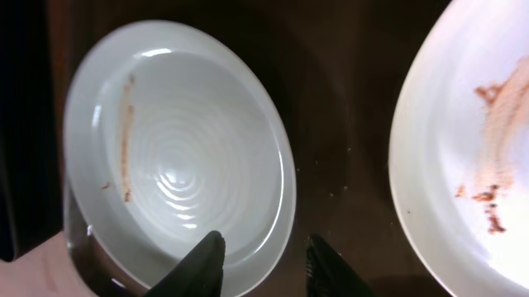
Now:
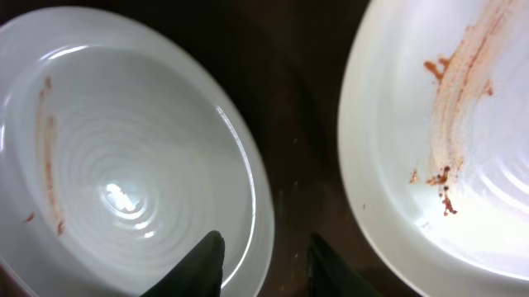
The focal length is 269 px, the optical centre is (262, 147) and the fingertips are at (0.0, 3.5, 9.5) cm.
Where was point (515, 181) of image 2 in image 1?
out of view
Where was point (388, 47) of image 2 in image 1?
[441, 73]
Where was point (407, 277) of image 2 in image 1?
[448, 286]
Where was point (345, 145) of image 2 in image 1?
[395, 158]
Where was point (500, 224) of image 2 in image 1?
out of view
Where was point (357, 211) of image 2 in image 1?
[401, 215]
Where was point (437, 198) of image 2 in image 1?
[483, 214]
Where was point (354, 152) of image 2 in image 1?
[402, 163]
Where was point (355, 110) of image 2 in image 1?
[407, 127]
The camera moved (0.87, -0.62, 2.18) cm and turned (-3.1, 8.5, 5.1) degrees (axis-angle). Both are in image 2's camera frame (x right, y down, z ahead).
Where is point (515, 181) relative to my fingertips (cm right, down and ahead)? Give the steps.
Same point in image 1: out of view, so can't triangulate
Depth by eye ≈ 10.9 cm
Right of the camera = (x − centre x) × depth ÷ focal length = (515 − 262) × 10.9 ÷ 269 = 10.3 cm
Down from the camera = (y − centre y) × depth ÷ focal length = (181 − 147) × 10.9 ÷ 269 = 1.4 cm
From the fingertips = (right, down, depth) − fingertips = (10.3, 1.4, 10.9) − (0.0, 3.5, 9.5) = (10.3, -2.1, 1.4) cm
Is that point where the fingertips would close? no
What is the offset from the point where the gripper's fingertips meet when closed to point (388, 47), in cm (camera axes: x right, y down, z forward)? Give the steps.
Same point in image 1: (441, 73)
Lens distortion: small
Without the rotation = (441, 73) rotated by (3.1, -8.5, -5.1) degrees = (384, 51)
Parallax in x = 384 − 388 = -4 px, too small to triangulate
Depth by eye ≈ 9.3 cm
Right of the camera = (x − centre x) × depth ÷ focal length = (388 − 262) × 9.3 ÷ 269 = 4.4 cm
Down from the camera = (y − centre y) × depth ÷ focal length = (47 − 147) × 9.3 ÷ 269 = -3.5 cm
From the fingertips = (right, down, depth) − fingertips = (4.4, -3.5, 9.3) − (0.0, 3.5, 9.5) = (4.4, -7.0, -0.2) cm
Is that point where the fingertips would close? no
